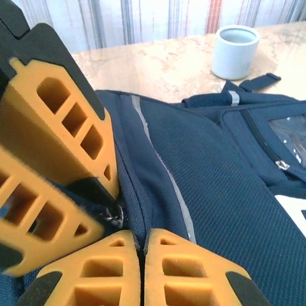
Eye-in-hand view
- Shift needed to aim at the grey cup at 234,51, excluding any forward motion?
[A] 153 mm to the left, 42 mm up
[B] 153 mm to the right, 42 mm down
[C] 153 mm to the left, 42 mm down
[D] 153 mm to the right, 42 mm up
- D
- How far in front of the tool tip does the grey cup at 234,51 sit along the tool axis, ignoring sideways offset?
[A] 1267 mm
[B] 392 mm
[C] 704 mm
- B
